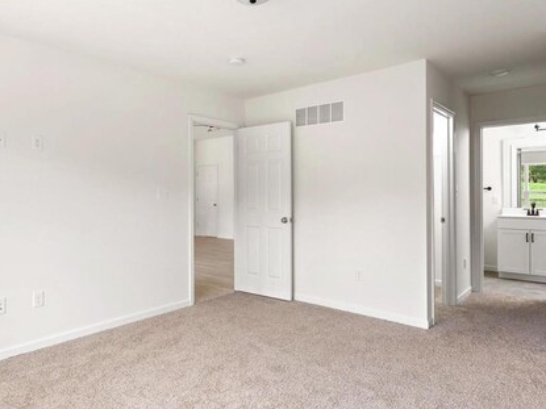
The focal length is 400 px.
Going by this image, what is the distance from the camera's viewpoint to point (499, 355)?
3097 mm

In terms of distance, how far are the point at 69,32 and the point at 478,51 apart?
10.7 ft

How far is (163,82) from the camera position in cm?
395

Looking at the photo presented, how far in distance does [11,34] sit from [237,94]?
2.46 metres

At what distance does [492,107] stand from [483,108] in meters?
0.10

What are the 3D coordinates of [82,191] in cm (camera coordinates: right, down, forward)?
(-163, -11, 330)

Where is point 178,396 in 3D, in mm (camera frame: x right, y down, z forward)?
(-566, 1131, 2379)

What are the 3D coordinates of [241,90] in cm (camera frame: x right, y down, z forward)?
(-37, -133, 453)

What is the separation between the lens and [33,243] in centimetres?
300

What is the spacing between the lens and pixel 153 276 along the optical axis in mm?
3911

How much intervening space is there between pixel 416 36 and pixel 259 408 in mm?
2771

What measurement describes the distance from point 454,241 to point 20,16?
4.49 m

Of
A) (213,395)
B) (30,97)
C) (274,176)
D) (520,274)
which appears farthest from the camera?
(520,274)

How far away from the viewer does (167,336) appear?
11.0ft

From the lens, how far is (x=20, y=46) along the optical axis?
2.87 meters

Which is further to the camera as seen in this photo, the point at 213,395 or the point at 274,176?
the point at 274,176

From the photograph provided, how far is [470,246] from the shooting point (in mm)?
4984

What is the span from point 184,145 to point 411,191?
2309mm

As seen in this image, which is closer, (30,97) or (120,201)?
(30,97)

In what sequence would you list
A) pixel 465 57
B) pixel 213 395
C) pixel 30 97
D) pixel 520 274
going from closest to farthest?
pixel 213 395, pixel 30 97, pixel 465 57, pixel 520 274

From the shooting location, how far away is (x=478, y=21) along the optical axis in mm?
2786

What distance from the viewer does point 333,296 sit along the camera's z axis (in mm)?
4272
